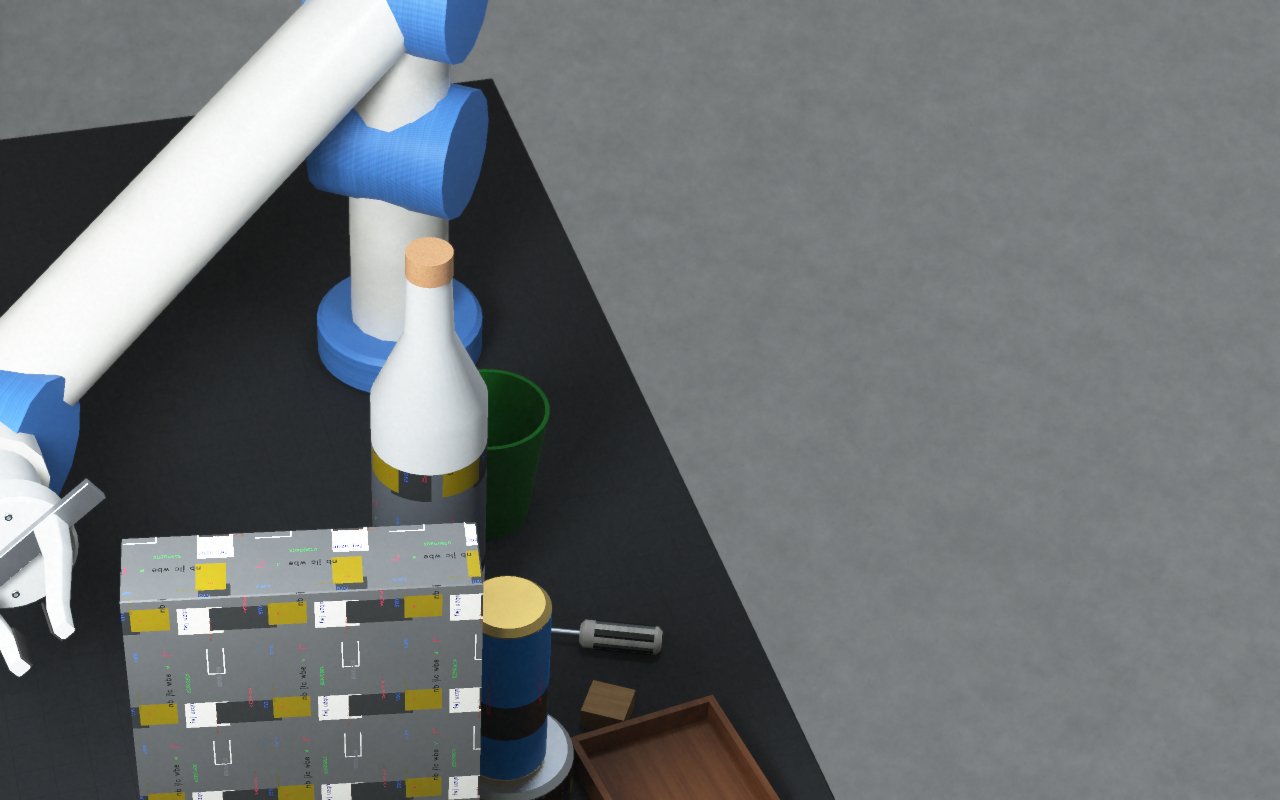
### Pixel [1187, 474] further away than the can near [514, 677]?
yes

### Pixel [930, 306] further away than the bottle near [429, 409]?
yes

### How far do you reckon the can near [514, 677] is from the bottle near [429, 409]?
approximately 0.19 m

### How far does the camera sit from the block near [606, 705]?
approximately 1.73 m

